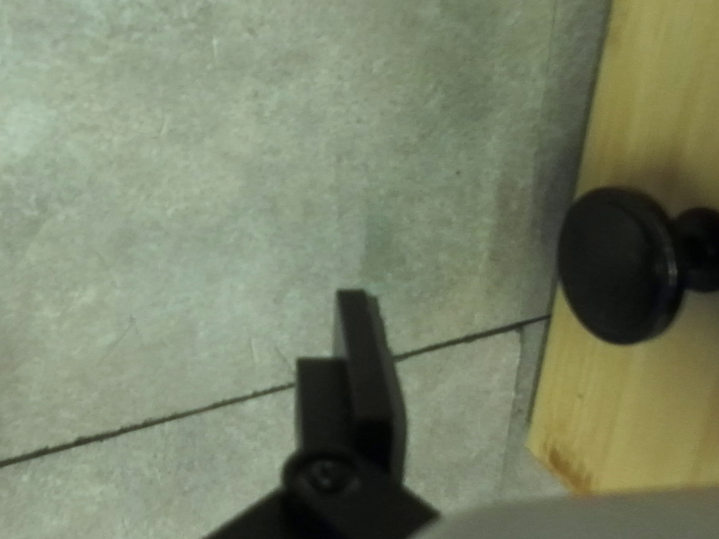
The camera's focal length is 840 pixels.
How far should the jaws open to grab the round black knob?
3.3 cm
